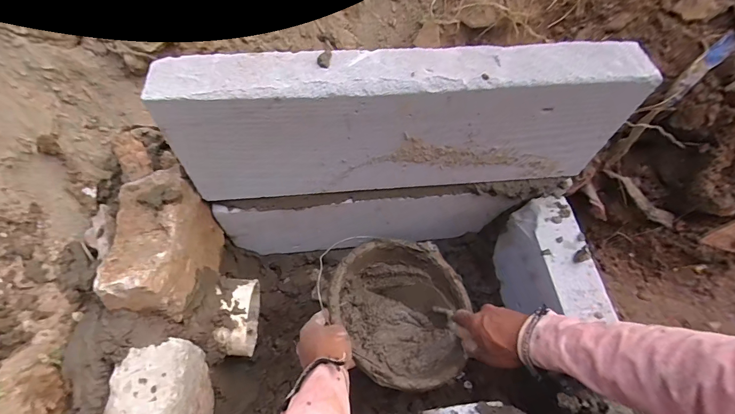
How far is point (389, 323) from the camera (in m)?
0.548
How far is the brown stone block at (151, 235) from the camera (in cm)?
50.6
